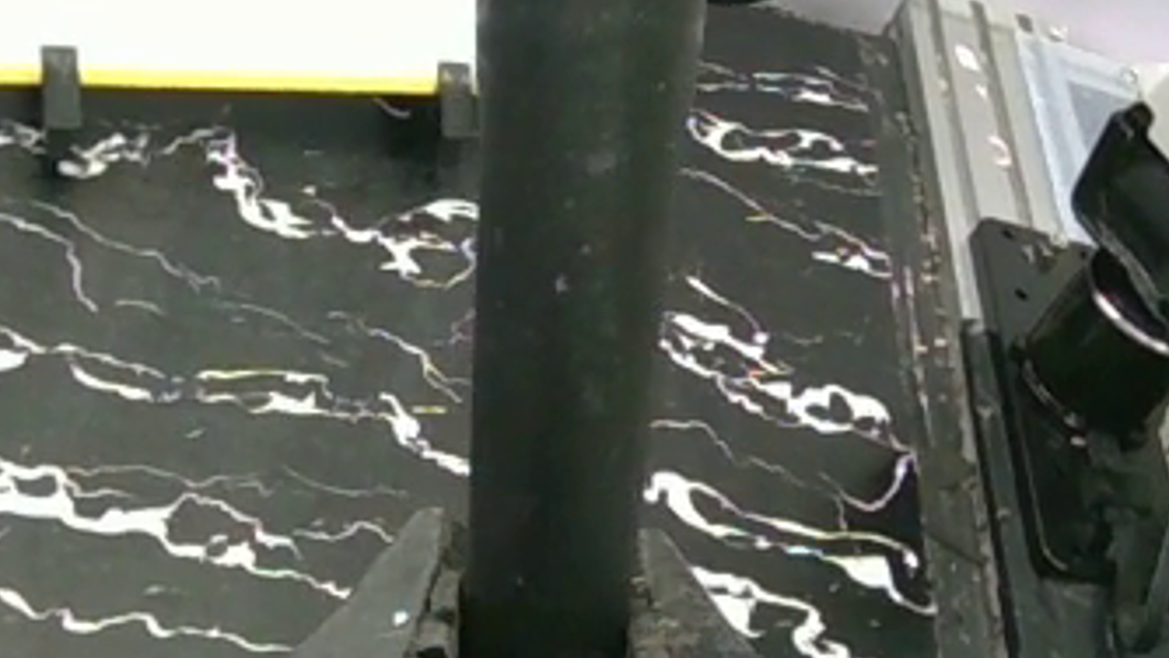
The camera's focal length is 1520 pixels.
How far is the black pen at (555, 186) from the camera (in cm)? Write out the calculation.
Physical size ≈ 1.4 cm
Edges: (481, 179), (670, 198)
Size in the image = √((670 - 481)² + (198 - 179)²) = 190 px
Depth = focal length · physical size / size in the image = 1520 · 1.4 / 190 = 11.2 cm
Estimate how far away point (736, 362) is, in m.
0.60
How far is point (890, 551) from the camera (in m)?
0.56
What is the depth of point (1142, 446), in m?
0.62
